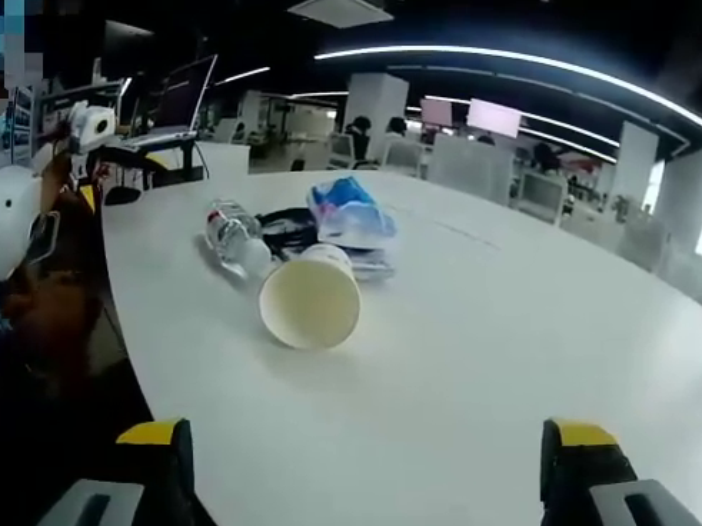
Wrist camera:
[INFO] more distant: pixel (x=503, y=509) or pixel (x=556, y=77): Pixel (x=556, y=77).
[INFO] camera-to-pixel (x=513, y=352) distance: 25 centimetres.
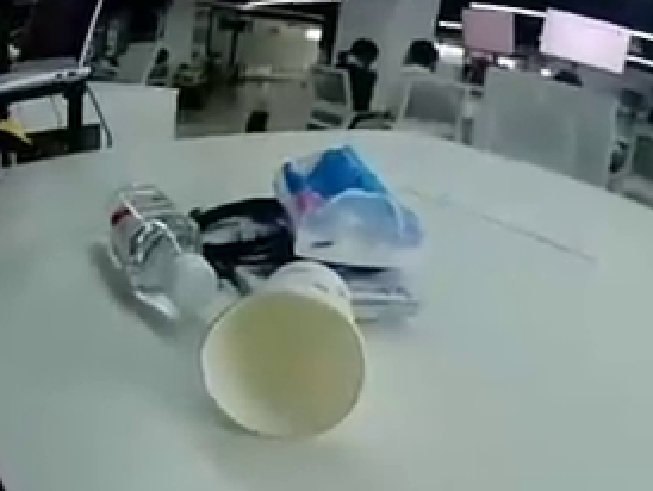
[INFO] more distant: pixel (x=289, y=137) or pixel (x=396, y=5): Pixel (x=396, y=5).
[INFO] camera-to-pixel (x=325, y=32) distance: 536 centimetres.
